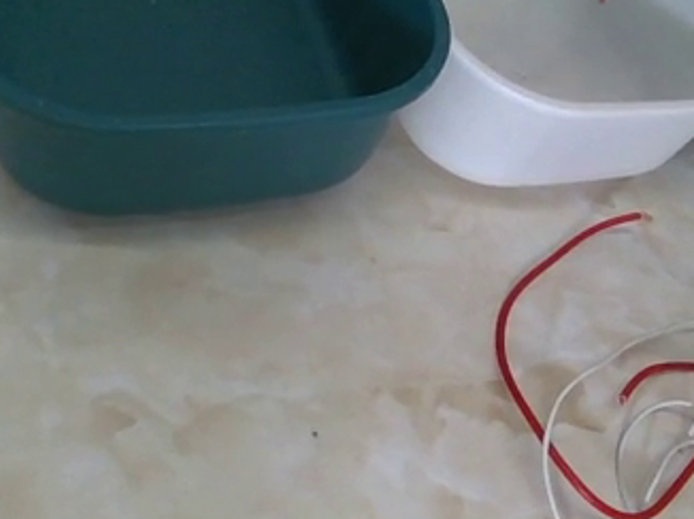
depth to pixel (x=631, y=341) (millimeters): 328
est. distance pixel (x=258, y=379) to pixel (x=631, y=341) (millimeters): 150
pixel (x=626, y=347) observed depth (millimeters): 315
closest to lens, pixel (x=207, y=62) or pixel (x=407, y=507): pixel (x=407, y=507)
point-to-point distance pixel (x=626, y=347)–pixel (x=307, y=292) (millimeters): 122
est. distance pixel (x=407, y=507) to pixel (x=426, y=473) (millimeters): 14
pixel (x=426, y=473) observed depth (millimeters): 273
